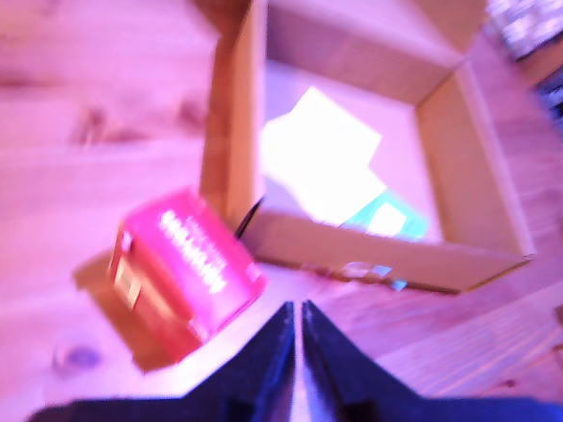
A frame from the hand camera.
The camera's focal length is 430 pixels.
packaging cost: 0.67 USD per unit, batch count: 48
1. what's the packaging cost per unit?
0.67 USD
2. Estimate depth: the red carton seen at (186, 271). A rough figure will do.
19 cm or so.
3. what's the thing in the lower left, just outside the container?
a small pinkish-red box
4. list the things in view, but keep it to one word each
Box, carton, papers, table, gripper
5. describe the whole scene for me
An open cardboard box with pale papers or cards inside sits on a wooden surface, with a small pinkish-red carton next to it. Dark gripper fingers reach in from the bottom edge. The image is blurry and overexposed, with a pink-purple tint.
